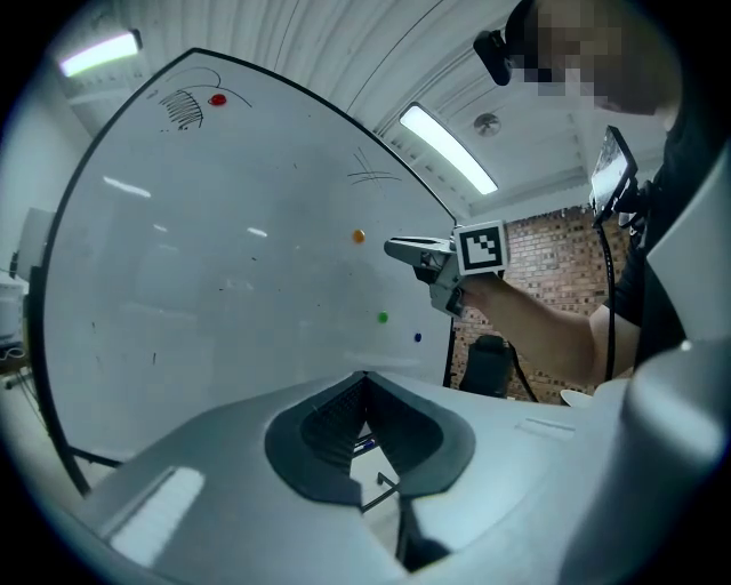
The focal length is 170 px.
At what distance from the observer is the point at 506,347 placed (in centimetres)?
148.7

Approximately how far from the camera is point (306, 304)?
1.024ft

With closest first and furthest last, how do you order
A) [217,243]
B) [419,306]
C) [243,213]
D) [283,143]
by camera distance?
[217,243]
[243,213]
[283,143]
[419,306]

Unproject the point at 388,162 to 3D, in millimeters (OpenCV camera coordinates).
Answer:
(74, -409, 477)

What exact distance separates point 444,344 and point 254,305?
72.9 cm

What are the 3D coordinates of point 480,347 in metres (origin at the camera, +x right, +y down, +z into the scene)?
(1.316, 0.666, 1.722)

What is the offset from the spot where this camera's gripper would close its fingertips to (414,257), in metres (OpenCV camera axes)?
(0.071, -0.107, 0.165)

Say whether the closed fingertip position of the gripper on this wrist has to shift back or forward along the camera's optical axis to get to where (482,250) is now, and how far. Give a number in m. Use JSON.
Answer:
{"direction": "forward", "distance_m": 0.093}

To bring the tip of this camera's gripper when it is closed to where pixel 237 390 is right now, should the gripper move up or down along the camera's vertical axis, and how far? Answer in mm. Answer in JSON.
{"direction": "down", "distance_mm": 112}

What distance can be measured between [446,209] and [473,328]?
181.4cm

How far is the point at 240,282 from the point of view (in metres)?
0.238

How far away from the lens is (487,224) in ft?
0.625

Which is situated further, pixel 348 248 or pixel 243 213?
pixel 348 248

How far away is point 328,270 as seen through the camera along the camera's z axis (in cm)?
34.4

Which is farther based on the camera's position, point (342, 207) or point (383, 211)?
point (383, 211)

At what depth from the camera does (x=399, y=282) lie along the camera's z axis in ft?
1.604

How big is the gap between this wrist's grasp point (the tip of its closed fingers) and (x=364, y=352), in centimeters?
30.8

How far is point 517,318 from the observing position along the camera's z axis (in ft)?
0.685

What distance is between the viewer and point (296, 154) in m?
0.290

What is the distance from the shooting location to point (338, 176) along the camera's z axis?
0.359 metres

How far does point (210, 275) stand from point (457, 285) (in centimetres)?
37.8

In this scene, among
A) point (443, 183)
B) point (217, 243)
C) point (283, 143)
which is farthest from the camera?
point (443, 183)

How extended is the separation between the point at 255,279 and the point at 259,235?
0.243ft

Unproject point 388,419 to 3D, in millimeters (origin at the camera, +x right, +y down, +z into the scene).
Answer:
(12, 67, 76)

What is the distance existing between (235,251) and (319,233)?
15.8 centimetres

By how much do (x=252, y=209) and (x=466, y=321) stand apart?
2.449m

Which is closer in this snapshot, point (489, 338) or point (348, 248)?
point (348, 248)
